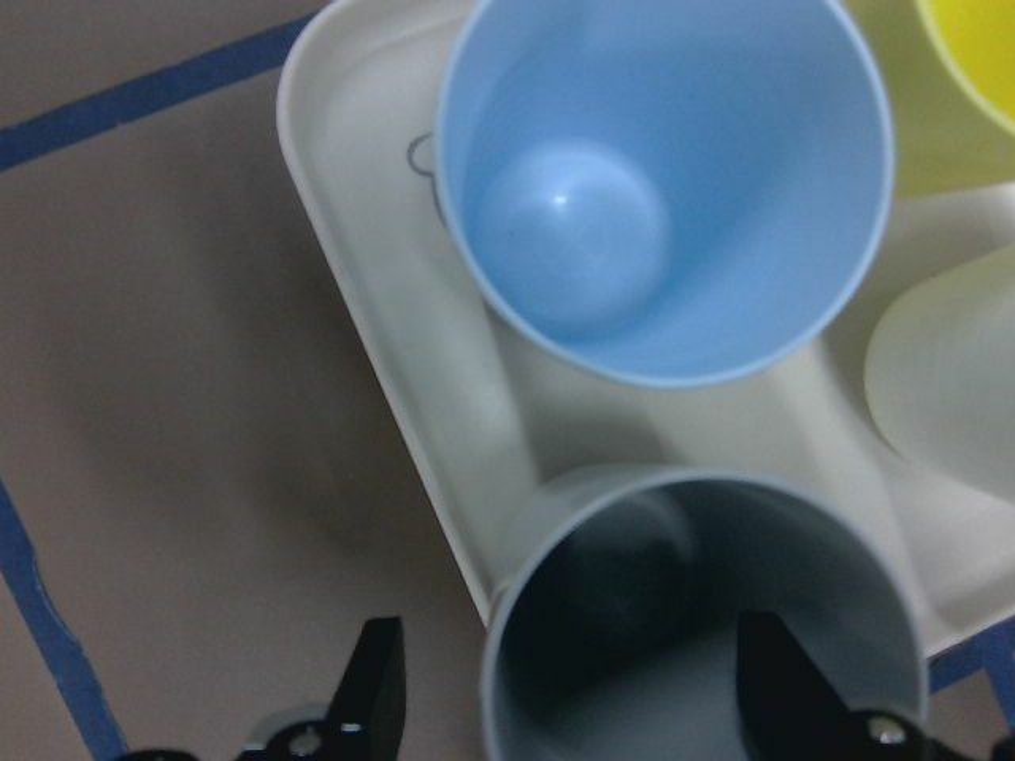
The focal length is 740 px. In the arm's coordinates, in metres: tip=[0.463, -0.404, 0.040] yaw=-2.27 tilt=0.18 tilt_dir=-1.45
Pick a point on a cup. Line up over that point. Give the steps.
Cup: at (706, 636)
Where the gripper would land: (542, 600)
Offset right in the image ≈ 0.040 m
Offset up in the image ≈ -0.007 m
Image right, in the arm's axes = (cos(yaw), sin(yaw)) = (cos(-2.27), sin(-2.27)) = (-0.644, -0.765)
Image up, in the arm's axes = (-sin(yaw), cos(yaw)) = (0.765, -0.644)
Move = offset right × image right + offset up × image up = 0.040 × (-0.644, -0.765) + (-0.007) × (0.765, -0.644) = (-0.031, -0.026) m
New position = tip + move = (0.463, -0.404) + (-0.031, -0.026) = (0.432, -0.430) m
Distance to move = √((-0.031)² + (-0.026)²) = 0.040 m
Already lined up (within 0.02 m)? 0.040 ≥ 0.02, so no
